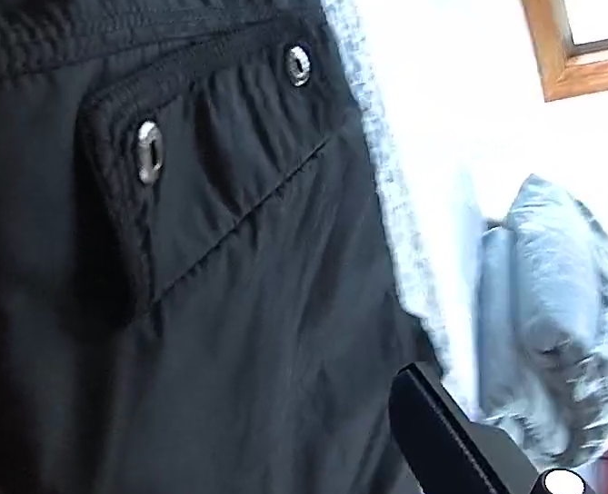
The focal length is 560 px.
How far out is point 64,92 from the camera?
3.37 inches

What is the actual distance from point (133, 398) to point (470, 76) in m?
2.239

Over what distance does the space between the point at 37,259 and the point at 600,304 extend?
1552 mm

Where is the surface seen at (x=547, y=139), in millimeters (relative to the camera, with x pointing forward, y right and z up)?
(2203, 1065, 427)

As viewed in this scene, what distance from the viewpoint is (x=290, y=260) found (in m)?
0.182

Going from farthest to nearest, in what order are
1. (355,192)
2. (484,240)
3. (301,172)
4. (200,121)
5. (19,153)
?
(484,240)
(355,192)
(301,172)
(200,121)
(19,153)

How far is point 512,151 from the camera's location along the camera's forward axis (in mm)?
2249

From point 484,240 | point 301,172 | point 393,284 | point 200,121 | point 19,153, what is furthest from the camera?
point 484,240

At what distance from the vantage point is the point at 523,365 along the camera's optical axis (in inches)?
50.20

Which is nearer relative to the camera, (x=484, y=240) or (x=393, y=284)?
(x=393, y=284)

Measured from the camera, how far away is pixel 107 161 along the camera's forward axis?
3.65 inches

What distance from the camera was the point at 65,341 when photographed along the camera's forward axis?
90mm

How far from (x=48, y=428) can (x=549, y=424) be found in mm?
1488

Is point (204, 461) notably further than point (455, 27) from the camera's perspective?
No

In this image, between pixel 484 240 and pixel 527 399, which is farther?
pixel 484 240

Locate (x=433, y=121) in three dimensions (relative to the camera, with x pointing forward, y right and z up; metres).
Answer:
(1.118, 0.277, 0.251)

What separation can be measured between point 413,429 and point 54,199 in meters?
0.082

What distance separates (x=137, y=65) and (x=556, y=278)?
4.695 ft

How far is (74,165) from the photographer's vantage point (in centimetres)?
8.8

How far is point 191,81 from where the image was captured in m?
0.128

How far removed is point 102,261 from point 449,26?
7.202 ft

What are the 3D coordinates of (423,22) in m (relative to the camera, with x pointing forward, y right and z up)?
(1.272, 0.316, 0.534)

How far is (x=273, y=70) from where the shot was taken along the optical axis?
0.165 metres
